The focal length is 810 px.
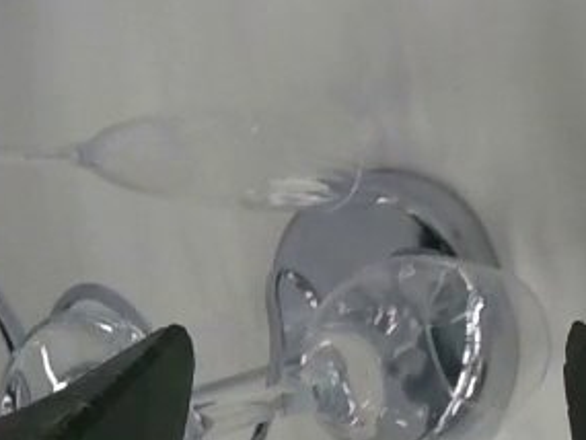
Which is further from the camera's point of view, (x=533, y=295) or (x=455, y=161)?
(x=455, y=161)

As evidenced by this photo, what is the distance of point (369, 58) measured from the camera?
1.372ft

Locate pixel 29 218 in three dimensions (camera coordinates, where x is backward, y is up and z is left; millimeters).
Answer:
(-685, 0, 211)

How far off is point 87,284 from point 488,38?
38.0 cm

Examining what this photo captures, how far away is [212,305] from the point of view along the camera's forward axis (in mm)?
523

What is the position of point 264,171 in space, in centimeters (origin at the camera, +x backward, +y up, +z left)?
(-48.1, 2.8, 1.6)

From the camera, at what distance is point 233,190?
0.502 meters

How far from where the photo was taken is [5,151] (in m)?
0.682

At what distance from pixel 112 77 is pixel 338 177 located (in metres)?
0.227

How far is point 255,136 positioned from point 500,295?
7.29 inches

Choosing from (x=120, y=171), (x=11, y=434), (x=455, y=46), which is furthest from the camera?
(x=120, y=171)

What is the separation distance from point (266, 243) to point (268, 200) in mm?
26

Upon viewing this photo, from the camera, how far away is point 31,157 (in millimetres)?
664

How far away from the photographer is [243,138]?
1.616ft

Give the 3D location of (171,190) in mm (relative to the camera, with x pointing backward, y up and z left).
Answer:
(-546, 19, 78)

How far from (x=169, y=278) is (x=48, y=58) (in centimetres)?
21.6

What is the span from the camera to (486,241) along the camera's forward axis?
1.225 ft

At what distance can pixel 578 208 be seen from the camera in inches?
13.31

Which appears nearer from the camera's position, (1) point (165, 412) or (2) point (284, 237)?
(1) point (165, 412)

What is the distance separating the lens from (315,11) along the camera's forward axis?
44.3cm

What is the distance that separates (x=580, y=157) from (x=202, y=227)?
26.4 centimetres

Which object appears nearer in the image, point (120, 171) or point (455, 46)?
point (455, 46)

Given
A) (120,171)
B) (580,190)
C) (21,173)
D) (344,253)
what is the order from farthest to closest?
(21,173) → (120,171) → (344,253) → (580,190)
